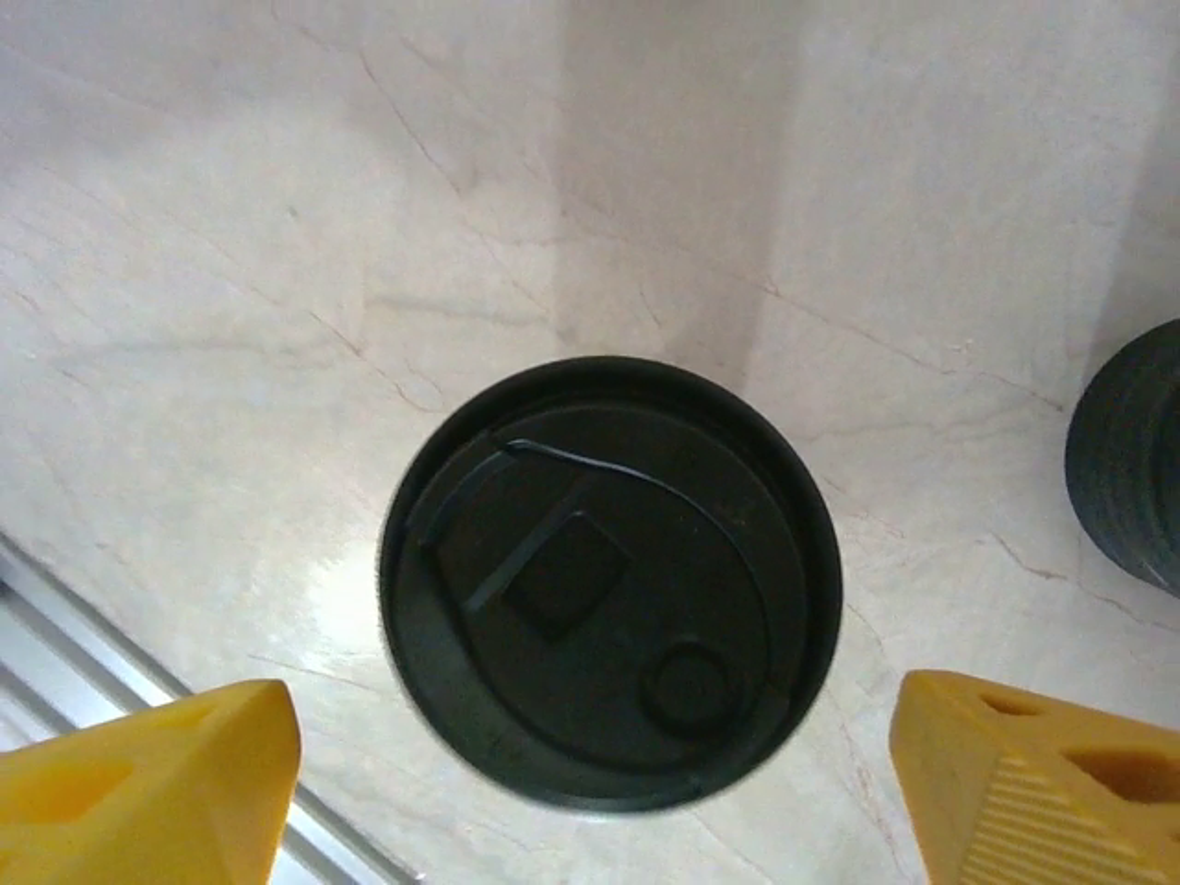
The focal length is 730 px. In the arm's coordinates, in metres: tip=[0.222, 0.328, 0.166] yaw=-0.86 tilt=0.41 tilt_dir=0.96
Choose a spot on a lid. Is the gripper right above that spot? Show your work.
Lid: at (613, 579)
Where the gripper would land: (612, 633)
Offset right in the image ≈ 0.000 m
Offset up in the image ≈ 0.009 m
Image right, in the arm's axes = (cos(yaw), sin(yaw)) = (cos(-0.86), sin(-0.86)) = (0.652, -0.758)
Image up, in the arm's axes = (-sin(yaw), cos(yaw)) = (0.758, 0.652)
Move = offset right × image right + offset up × image up = 0.000 × (0.652, -0.758) + 0.009 × (0.758, 0.652) = (0.007, 0.006) m
Goal = tip + move = (0.222, 0.328) + (0.007, 0.006) = (0.229, 0.334) m
Length of the move = √(0.007² + 0.006²) = 0.009 m
Lined up (within 0.02 m)? 0.009 < 0.02, so yes
